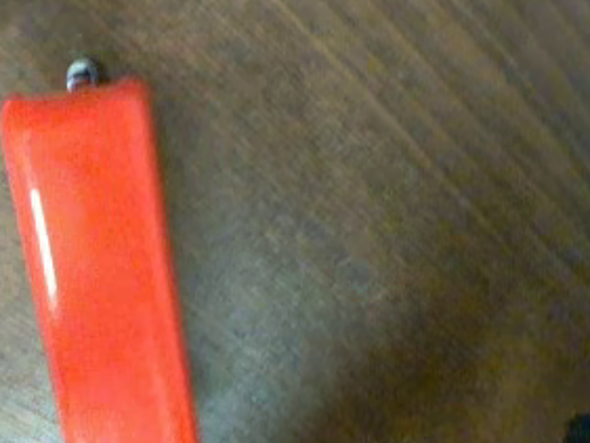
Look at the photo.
> At what distance from the camera does the point at (229, 64) appear?
(A) 7.0 centimeters
(B) 13.0 centimeters
(C) 3.8 centimeters
(B) 13.0 centimeters
> closest to cam between the point at (114, 441) and the point at (441, 76)?
(A) the point at (114, 441)
(B) the point at (441, 76)
(A) the point at (114, 441)
> i need the depth for the point at (355, 360)
(A) 45.0 centimeters
(B) 26.3 centimeters
(C) 15.4 centimeters
(C) 15.4 centimeters
> So how far away from us is the point at (282, 280) in this picture?
(A) 61.1 centimeters
(B) 14.4 centimeters
(C) 37.8 centimeters
(D) 23.3 centimeters
(B) 14.4 centimeters
> From this vantage point, how far off is the point at (248, 122)?
(A) 13.4 centimeters
(B) 23.7 centimeters
(A) 13.4 centimeters
> Tell me the distance from the viewpoint to the point at (454, 236).
(A) 15.1 centimeters
(B) 21.7 centimeters
(C) 31.2 centimeters
(A) 15.1 centimeters
> Between the point at (355, 360) and the point at (248, 122), how far is it?
(A) 4.0 centimeters
(B) 5.8 centimeters
(B) 5.8 centimeters
